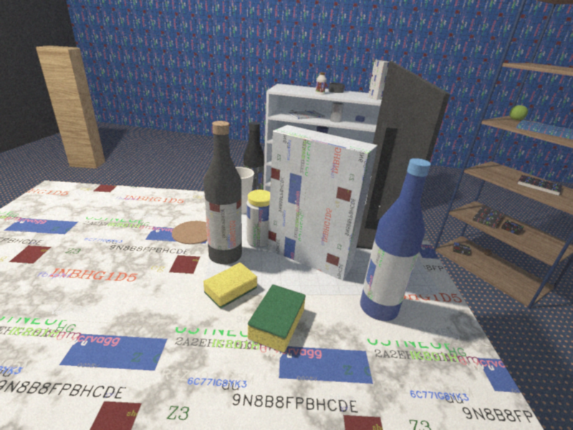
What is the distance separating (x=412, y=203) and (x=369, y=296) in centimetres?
19.7

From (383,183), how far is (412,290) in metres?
0.264

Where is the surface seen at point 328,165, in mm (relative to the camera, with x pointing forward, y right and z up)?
(614, 78, 92)

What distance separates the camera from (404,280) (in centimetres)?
57.4

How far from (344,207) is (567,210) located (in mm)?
1360

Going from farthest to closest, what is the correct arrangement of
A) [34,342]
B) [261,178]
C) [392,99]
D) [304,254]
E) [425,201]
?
[425,201] → [261,178] → [392,99] → [304,254] → [34,342]

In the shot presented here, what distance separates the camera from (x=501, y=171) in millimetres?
1779

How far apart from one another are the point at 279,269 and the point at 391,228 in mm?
285

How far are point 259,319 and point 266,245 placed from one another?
0.258m

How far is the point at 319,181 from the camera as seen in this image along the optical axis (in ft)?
2.096

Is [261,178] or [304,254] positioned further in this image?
[261,178]

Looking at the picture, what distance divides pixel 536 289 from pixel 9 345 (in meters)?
2.165

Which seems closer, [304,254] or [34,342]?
[34,342]

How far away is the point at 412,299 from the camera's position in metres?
0.674

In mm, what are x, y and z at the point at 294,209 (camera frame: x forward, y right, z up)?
(698, 16, 11)

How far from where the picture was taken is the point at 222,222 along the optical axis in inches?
26.61

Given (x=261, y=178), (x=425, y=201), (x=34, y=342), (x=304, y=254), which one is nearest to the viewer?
(x=34, y=342)

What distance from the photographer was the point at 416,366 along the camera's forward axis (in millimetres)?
541

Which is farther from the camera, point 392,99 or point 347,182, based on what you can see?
point 392,99

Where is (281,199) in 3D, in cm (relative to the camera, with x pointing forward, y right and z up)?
(70.4, -1.0, 3.3)

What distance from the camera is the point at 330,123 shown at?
204.0cm

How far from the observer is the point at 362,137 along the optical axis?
7.582 feet

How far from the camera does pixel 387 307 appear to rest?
0.602 metres
